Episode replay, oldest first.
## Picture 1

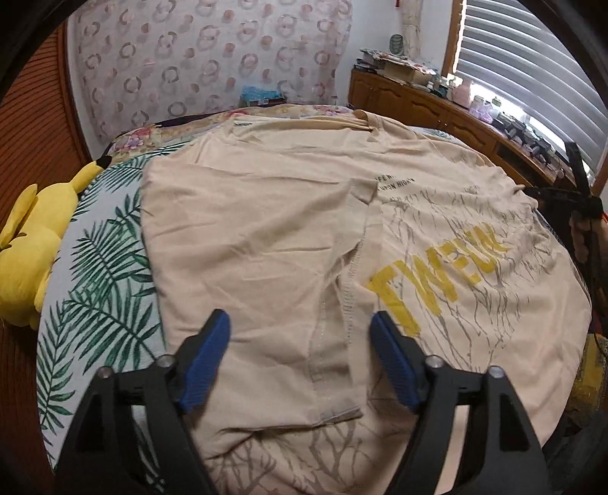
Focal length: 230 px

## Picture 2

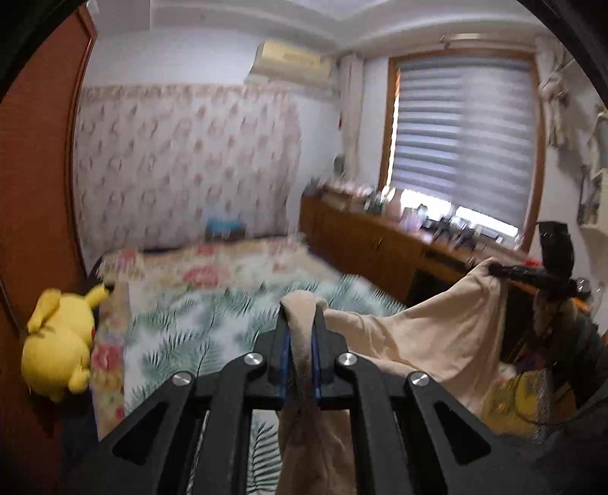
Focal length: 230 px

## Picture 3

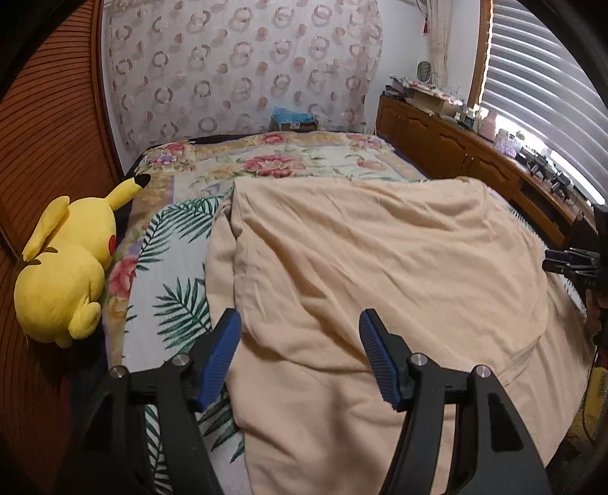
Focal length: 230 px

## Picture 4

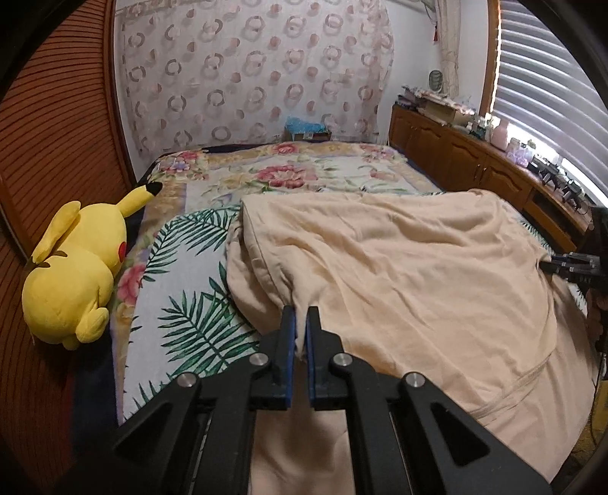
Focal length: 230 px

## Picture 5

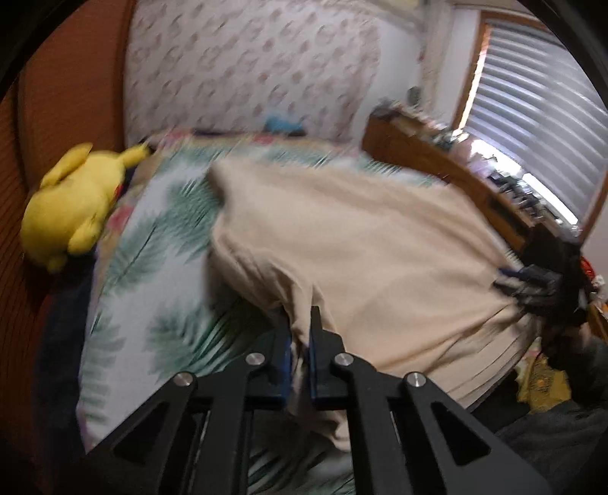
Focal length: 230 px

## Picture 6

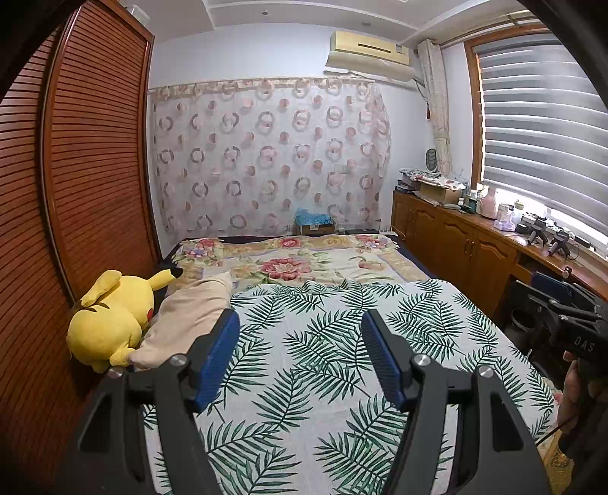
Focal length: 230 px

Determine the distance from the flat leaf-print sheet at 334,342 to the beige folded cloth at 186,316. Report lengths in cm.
27.4
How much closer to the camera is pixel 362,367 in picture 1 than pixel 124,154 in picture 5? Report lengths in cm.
41.5
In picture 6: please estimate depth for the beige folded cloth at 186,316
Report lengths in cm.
37.6
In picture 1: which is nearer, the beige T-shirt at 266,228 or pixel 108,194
beige T-shirt at 266,228
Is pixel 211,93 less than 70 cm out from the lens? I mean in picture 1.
no
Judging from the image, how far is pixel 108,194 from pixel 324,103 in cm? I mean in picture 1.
214.9
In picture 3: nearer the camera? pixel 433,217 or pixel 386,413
pixel 386,413
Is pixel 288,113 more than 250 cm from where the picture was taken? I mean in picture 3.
no
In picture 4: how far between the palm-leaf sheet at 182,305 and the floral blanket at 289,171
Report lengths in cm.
91.2
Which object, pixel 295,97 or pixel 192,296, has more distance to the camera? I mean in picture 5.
pixel 295,97
